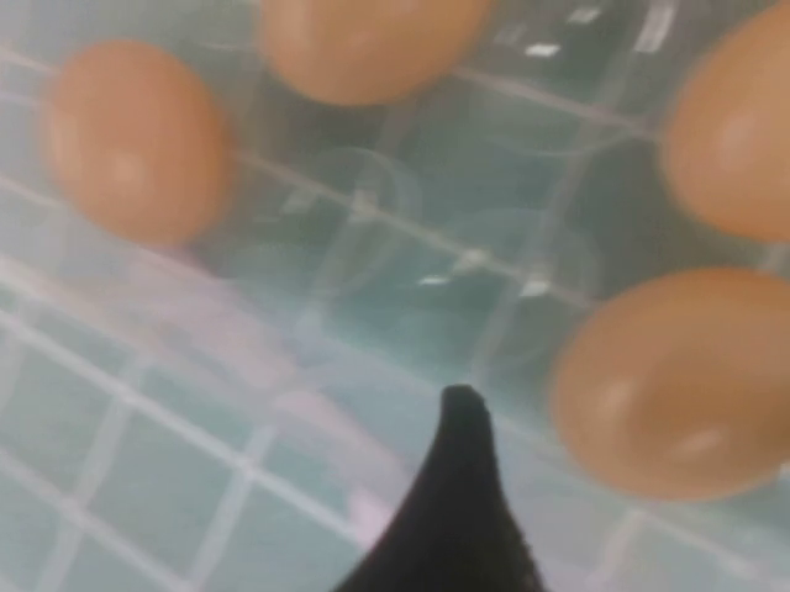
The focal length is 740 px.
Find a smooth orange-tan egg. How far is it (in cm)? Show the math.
Location: (725, 151)
Edges: (725, 37), (725, 231)
Size in the image = 231 - 37 = 194 px
Actual size: about 3.4 cm
Distance = focal length * actual size / size in the image = 740 * 3.4 / 194 = 13.0 cm
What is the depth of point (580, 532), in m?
0.177
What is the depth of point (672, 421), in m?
0.130
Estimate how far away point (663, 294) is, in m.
0.137
